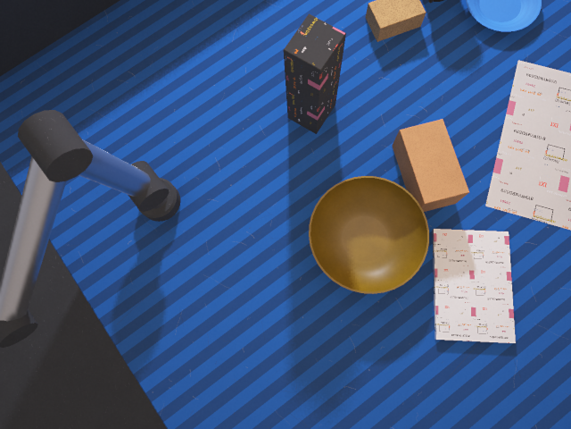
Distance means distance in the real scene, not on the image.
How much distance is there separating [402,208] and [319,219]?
0.470 ft

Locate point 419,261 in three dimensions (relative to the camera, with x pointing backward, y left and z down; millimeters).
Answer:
(-770, -217, 76)

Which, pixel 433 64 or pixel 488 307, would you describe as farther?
pixel 433 64

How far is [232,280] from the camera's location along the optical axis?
819 mm

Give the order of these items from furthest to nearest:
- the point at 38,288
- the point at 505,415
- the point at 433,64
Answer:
the point at 38,288, the point at 433,64, the point at 505,415

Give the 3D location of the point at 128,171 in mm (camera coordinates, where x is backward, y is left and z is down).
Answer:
(-666, 220, -61)

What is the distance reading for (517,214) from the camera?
82.9cm

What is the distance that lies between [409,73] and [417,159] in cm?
21.1

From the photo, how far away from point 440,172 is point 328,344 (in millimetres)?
337

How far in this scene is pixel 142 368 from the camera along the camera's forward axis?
79.0 cm

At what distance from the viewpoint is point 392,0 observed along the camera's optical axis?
889 mm

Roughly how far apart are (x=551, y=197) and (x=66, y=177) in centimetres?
77.4

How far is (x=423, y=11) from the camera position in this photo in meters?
0.88

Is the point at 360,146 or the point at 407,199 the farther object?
the point at 360,146

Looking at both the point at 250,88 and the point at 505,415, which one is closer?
the point at 505,415

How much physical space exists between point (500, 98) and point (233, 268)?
57.9 cm

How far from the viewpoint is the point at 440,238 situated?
814 mm

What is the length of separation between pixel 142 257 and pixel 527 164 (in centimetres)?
70.4

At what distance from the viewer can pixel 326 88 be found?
74.6 centimetres

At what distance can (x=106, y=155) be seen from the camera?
0.61 m

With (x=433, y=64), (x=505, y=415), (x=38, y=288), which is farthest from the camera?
(x=38, y=288)

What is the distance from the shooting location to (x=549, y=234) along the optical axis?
82.0cm

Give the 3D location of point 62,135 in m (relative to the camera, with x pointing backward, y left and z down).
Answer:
(-0.519, 0.244, -0.086)
